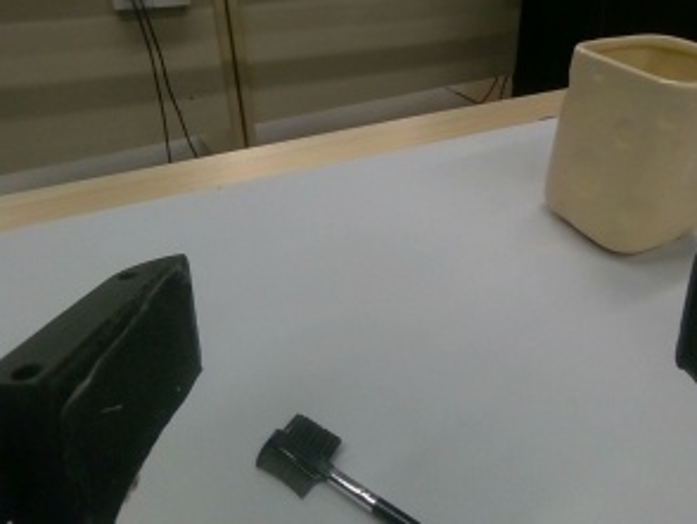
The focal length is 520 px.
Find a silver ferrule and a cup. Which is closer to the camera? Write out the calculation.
Silver ferrule: at (340, 480), depth ≈ 19.3 cm
Cup: at (664, 91), depth ≈ 25.0 cm
Compare the depths: 19.3 < 25.0
Closer to the camera: silver ferrule
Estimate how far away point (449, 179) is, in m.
0.386
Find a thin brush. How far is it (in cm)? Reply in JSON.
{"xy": [297, 451], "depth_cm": 19.8}
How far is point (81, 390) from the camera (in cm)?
6.0
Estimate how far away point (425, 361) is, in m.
0.242
